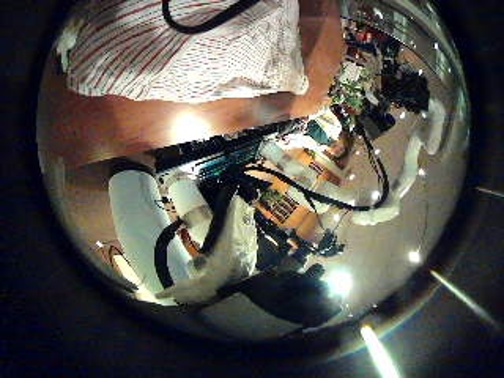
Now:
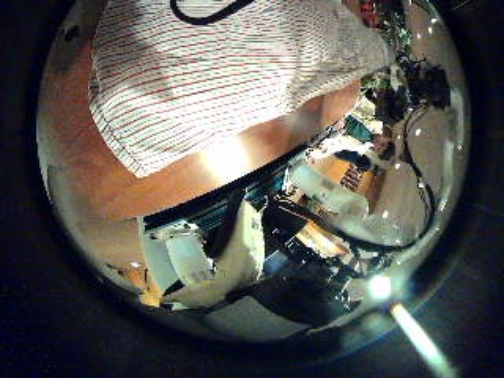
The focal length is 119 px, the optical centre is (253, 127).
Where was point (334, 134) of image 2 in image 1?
[297, 131]
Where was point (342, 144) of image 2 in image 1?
[303, 141]
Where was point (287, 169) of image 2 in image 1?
[261, 142]
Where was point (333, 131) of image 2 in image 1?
[297, 128]
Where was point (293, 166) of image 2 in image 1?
[266, 141]
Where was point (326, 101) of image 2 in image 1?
[296, 101]
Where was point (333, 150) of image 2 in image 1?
[294, 145]
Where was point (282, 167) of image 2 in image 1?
[259, 139]
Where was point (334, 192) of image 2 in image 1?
[292, 162]
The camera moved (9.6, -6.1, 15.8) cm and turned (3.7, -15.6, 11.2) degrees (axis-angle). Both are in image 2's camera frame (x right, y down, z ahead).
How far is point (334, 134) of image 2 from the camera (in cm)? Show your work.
In image 1: (297, 131)
Lens distortion: too large to triangulate
Depth by eye ≈ 88.0 cm
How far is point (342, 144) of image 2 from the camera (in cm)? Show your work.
In image 1: (303, 141)
Lens distortion: too large to triangulate
Depth by eye ≈ 98.0 cm
